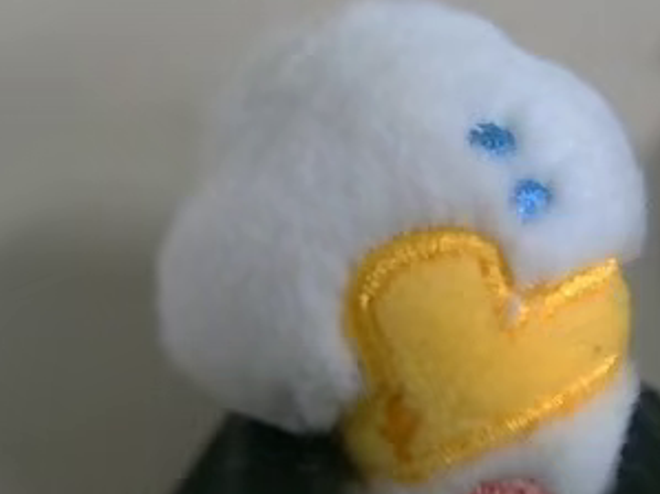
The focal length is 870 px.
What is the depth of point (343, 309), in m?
0.068
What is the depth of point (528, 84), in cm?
7.6
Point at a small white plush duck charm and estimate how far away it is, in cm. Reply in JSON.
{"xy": [413, 305], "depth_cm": 6.7}
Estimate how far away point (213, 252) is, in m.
0.073
